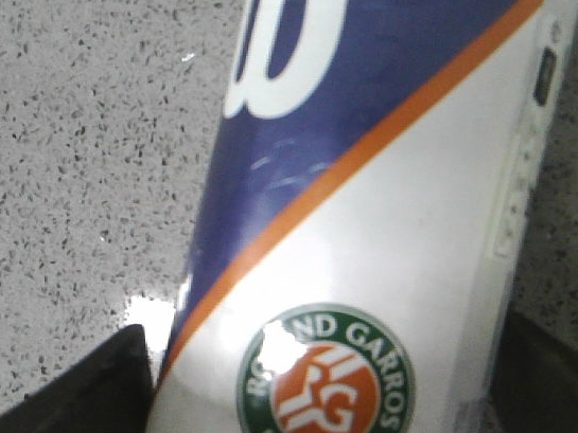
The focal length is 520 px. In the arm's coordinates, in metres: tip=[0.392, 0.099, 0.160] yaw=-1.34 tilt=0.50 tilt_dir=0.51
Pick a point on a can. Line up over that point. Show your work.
Can: at (389, 104)
Spot straight below the gripper: (325, 356)
Gap right in the image ~ 0.017 m
Gap up in the image ~ 0.045 m
Image right, in the arm's axes = (cos(yaw), sin(yaw)) = (cos(-1.34), sin(-1.34)) = (0.229, -0.973)
Image up, in the arm's axes = (-sin(yaw), cos(yaw)) = (0.973, 0.229)
Move = gap right * image right + gap up * image up = 0.017 * (0.229, -0.973) + 0.045 * (0.973, 0.229) = (0.048, -0.006) m
Target = tip + move = (0.392, 0.099) + (0.048, -0.006) = (0.440, 0.093) m
Length of the move = sqrt(0.048**2 + (-0.006)**2) = 0.048 m
Already lined up (within 0.02 m)? 0.048 >= 0.02, so no
